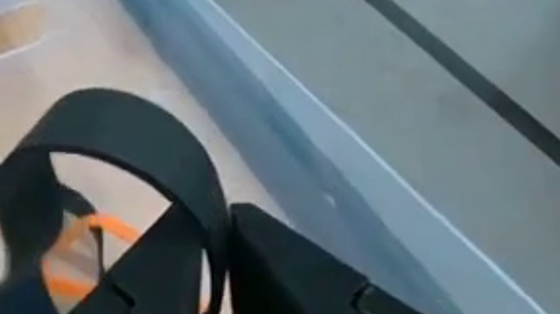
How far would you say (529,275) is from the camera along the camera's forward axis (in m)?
1.31

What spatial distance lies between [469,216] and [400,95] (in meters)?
0.33

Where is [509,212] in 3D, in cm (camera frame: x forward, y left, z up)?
(140.4, -44.3, -10.7)

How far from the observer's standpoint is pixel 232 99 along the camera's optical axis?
26.4 centimetres

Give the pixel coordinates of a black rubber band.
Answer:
(84, 204)

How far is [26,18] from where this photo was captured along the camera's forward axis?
0.979 ft

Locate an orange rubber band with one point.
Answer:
(84, 257)

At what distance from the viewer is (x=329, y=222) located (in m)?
0.24

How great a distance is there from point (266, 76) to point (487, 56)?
1.61 metres

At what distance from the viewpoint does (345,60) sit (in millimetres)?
1612

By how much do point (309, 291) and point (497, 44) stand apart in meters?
1.79

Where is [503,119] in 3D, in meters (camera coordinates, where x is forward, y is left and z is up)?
(1.579, -0.491, 0.089)

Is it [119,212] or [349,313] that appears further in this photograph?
[119,212]

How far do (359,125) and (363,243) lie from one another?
1.27 meters

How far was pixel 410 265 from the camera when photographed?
191mm

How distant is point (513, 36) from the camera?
1794mm

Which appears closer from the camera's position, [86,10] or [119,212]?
[119,212]

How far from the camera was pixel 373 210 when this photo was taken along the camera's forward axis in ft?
0.66

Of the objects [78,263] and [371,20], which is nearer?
[78,263]
